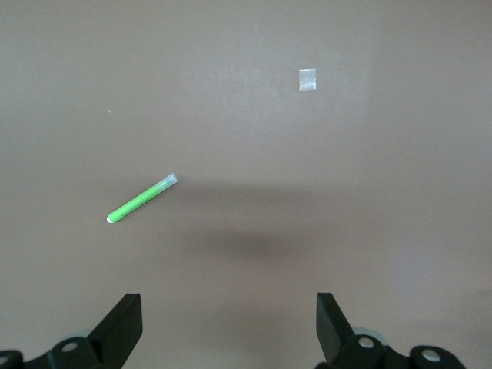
jaw alignment to the green pen @ x=161, y=186 (centimetres; count left and down as positive)	[13, -4]
tool tip to the green pen @ x=161, y=186 along axis (centimetres)	31
